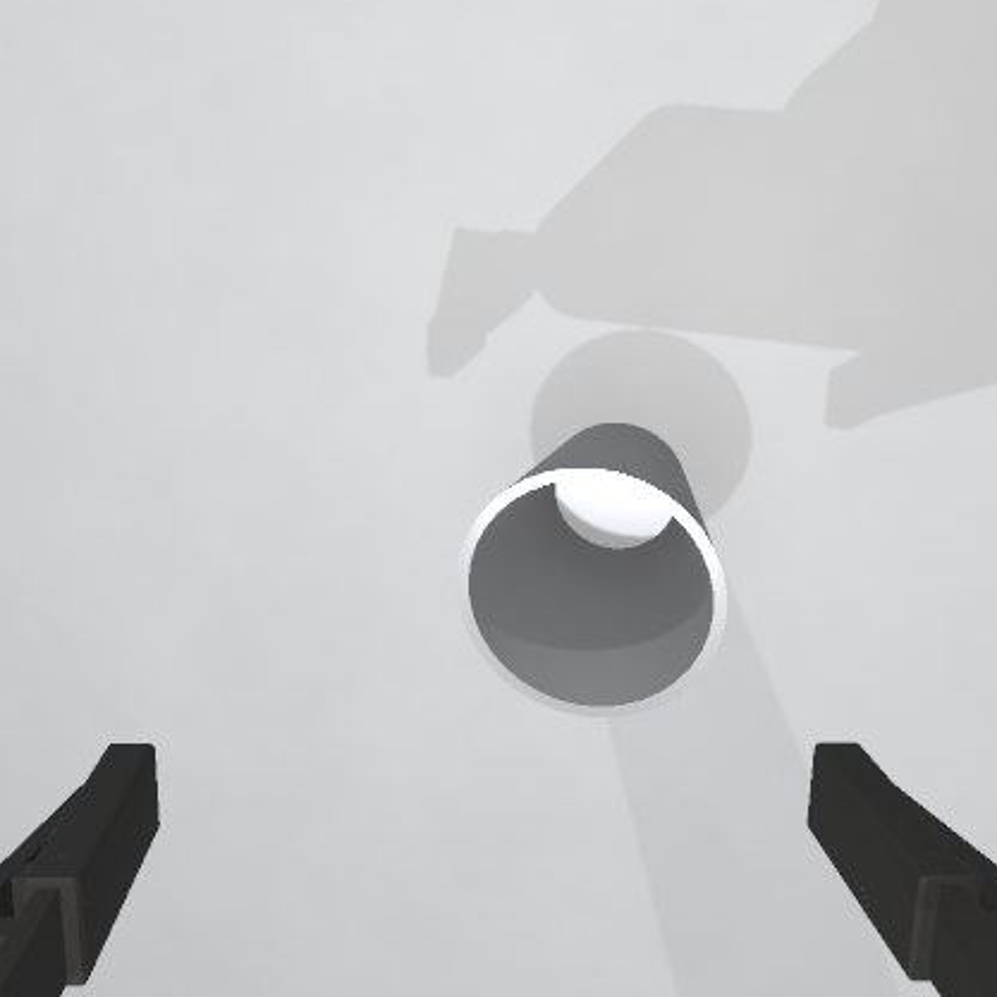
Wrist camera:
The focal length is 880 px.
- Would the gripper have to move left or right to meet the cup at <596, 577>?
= right
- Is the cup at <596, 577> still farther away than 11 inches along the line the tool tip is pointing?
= no
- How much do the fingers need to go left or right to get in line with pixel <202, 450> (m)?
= left 0.096
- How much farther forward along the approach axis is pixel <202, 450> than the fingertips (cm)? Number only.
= 20.2
